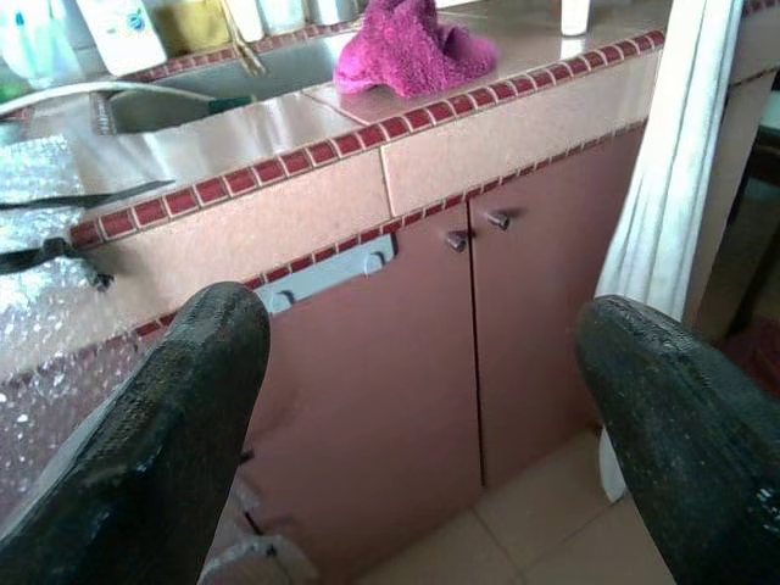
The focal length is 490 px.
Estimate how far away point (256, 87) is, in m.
0.758
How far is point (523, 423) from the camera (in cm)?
81.2
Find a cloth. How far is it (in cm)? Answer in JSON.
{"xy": [410, 50], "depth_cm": 37.5}
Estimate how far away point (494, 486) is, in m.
0.877
